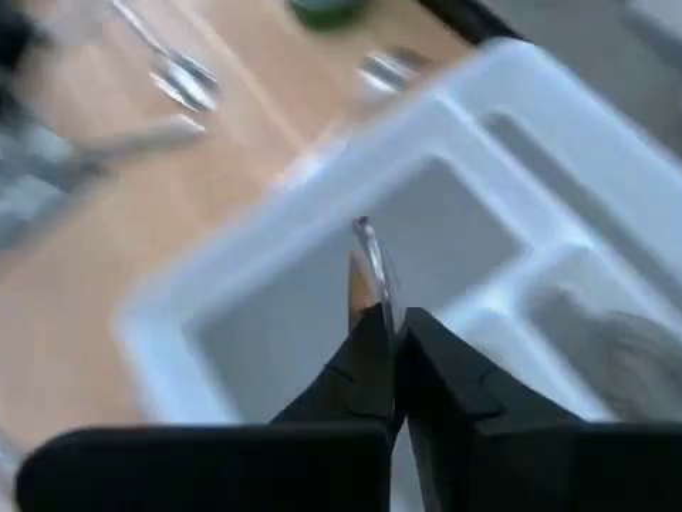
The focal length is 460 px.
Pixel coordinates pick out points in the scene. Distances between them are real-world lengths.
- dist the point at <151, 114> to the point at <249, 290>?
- 0.187 meters
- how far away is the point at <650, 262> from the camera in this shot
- 0.274 meters
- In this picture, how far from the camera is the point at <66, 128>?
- 0.397 meters
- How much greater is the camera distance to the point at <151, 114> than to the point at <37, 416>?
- 0.074 meters
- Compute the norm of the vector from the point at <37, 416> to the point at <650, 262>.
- 0.408 meters
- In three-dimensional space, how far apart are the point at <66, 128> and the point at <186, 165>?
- 0.125 meters
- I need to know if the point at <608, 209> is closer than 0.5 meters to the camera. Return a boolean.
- true
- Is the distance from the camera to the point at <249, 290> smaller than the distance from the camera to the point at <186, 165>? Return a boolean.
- true
